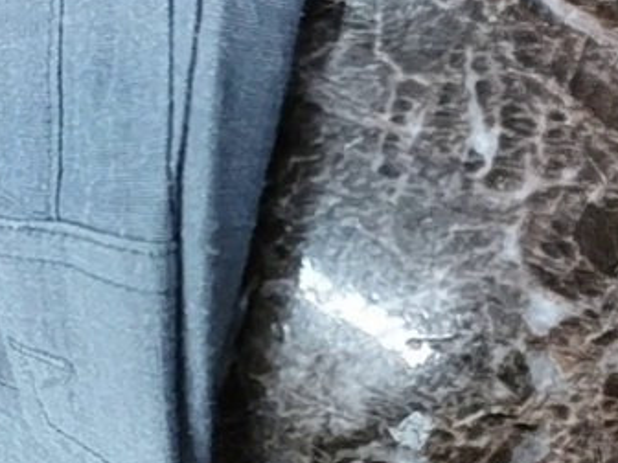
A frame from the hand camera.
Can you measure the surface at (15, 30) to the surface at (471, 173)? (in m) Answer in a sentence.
In the real scene, the surface at (15, 30) and the surface at (471, 173) are separated by 0.079 metres, point to point.
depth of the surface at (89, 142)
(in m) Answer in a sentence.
From the viewpoint of this photo, the surface at (89, 142) is 0.090 metres away.
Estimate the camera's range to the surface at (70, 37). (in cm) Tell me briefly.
The depth of the surface at (70, 37) is 9.0 centimetres.
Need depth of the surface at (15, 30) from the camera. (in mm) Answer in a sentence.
In camera coordinates, the surface at (15, 30) has a depth of 97 millimetres.
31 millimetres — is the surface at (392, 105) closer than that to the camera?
no
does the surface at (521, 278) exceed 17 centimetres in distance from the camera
no
